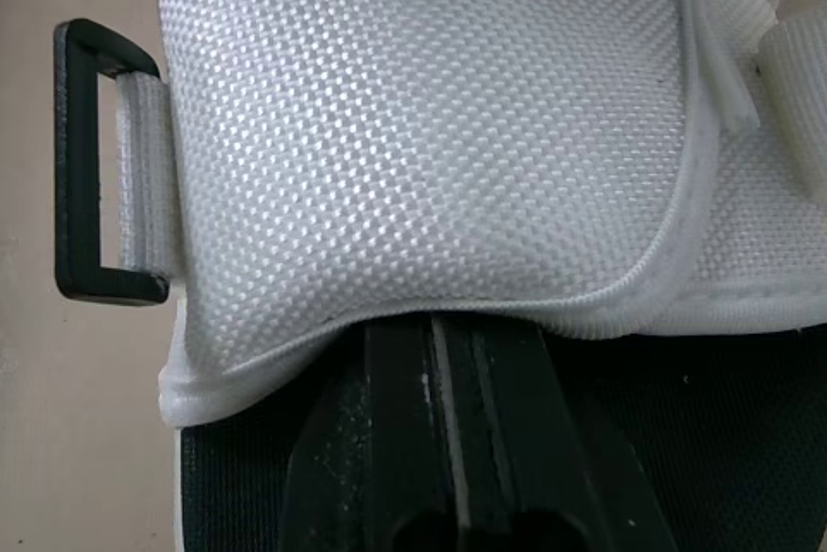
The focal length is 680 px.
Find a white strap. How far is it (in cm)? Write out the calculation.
Pixel: (145, 133)
Opposite edges: (146, 74), (152, 272)
Span in the image = sqrt((152 - 146)^2 + (272 - 74)^2) = 198 px
True span ≈ 2.6 cm
Distance = focal length * true span / span in the image = 680 * 2.6 / 198 = 8.9 cm
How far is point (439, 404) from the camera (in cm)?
6.2
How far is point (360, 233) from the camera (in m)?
0.071
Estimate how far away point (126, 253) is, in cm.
7.9
